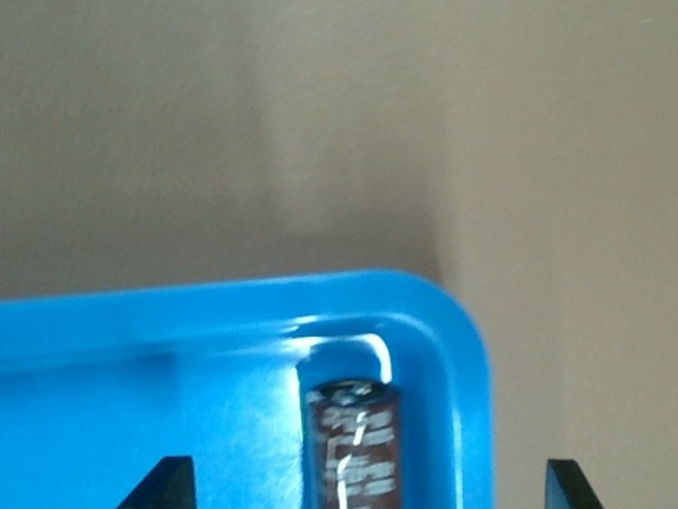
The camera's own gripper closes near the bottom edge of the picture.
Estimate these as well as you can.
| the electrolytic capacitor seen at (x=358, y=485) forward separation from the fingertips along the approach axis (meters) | 0.009 |
